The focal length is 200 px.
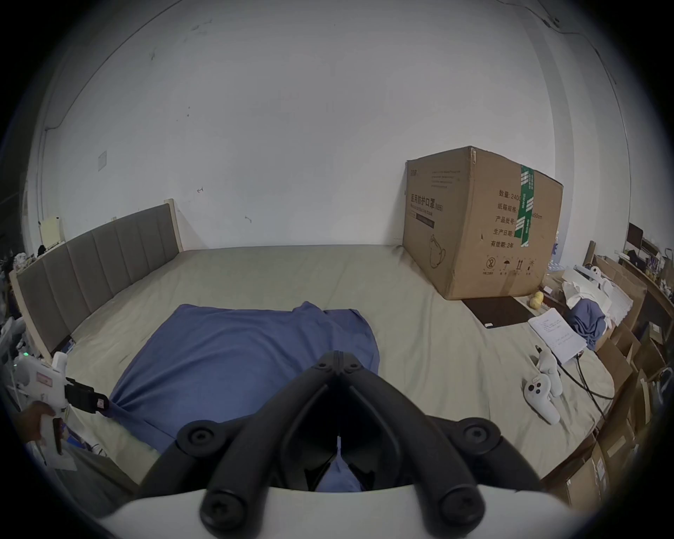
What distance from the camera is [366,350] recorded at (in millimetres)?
410

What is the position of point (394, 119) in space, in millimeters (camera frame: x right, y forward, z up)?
(313, 865, 822)

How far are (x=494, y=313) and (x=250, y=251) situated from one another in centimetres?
117.3

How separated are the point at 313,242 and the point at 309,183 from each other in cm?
34.7

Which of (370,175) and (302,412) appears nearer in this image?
(302,412)

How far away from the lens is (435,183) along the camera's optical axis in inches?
26.46

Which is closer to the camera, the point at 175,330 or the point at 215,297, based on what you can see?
the point at 175,330

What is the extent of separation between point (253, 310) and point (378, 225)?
84.9 centimetres

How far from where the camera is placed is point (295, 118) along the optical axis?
0.869m

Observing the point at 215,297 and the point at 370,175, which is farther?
the point at 370,175

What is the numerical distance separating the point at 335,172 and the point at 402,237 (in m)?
0.547

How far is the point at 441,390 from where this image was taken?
0.309 m

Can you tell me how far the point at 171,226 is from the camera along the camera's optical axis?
103.7cm

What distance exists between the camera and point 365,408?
0.065m

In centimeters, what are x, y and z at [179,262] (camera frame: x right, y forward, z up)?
(-93.3, 94.6, 4.6)

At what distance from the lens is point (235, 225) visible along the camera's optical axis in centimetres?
112.2

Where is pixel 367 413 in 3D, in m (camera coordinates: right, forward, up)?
(0.012, 0.064, -0.055)

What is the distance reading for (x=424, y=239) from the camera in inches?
31.84

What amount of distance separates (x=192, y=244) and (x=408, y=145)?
1.527m

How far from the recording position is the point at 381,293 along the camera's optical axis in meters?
0.649

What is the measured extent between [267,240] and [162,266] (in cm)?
68.8

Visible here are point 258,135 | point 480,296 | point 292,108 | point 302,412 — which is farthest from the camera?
point 258,135

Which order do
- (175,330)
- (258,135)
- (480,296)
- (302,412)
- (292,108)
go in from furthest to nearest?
(258,135) > (292,108) > (480,296) > (175,330) > (302,412)
